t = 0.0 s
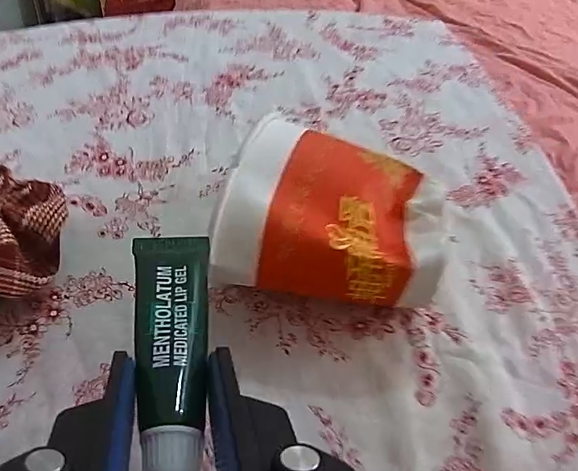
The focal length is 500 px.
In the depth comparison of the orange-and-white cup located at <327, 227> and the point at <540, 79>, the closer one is the orange-and-white cup located at <327, 227>.
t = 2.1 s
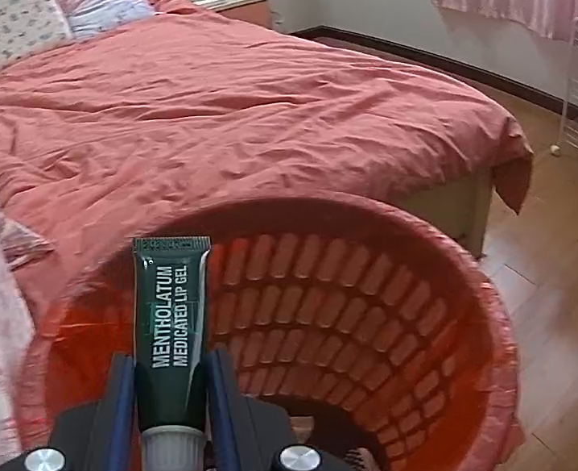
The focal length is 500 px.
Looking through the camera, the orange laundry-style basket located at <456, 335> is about 29.8 centimetres away.
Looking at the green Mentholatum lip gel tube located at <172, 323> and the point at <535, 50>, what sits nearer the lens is the green Mentholatum lip gel tube located at <172, 323>.
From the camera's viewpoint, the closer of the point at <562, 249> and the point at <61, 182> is the point at <61, 182>.
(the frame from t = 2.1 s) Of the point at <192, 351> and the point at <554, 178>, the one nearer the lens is the point at <192, 351>.
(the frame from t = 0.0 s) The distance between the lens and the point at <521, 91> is 88.9 centimetres.
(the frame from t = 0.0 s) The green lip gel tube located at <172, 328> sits 12.7 centimetres from the camera.
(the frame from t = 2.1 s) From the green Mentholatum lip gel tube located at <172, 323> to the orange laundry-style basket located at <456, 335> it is 22.2 centimetres.
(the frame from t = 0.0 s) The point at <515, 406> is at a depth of 16.5 centimetres.
